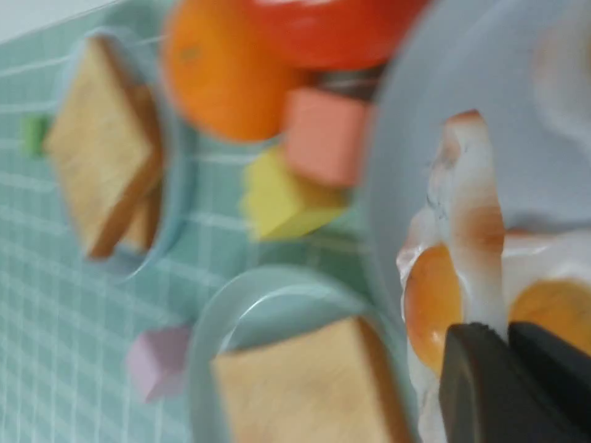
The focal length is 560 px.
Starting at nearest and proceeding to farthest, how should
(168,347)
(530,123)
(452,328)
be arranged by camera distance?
(452,328)
(530,123)
(168,347)

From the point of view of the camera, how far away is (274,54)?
253mm

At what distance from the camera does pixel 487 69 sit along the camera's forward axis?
22.2cm

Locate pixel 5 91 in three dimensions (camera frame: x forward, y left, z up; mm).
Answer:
(667, 349, 156)

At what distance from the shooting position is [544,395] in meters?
0.087

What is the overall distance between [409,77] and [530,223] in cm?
7.6

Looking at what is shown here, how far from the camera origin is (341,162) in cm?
24.7

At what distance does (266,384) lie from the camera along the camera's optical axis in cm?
29.0

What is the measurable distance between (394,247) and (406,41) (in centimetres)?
8.8

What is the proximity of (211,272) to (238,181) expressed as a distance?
0.072 meters

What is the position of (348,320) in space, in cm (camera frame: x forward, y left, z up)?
(25.8, -2.4, -4.6)

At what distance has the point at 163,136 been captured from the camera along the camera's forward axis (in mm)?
373

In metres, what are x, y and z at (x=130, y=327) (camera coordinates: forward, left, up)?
(0.474, 0.142, -0.091)

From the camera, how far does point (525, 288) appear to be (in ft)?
0.711

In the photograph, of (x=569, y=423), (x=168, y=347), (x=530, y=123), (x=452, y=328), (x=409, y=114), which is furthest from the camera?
(x=168, y=347)

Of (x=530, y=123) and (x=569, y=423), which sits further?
(x=530, y=123)

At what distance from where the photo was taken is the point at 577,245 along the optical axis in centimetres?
20.6

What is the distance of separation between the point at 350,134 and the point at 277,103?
44 millimetres

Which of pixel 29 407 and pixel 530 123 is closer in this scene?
pixel 530 123

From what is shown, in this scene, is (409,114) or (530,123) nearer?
(530,123)

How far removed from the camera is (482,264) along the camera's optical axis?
0.111 metres

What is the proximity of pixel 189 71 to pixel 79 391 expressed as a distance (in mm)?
403

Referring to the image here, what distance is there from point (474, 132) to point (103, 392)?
485mm
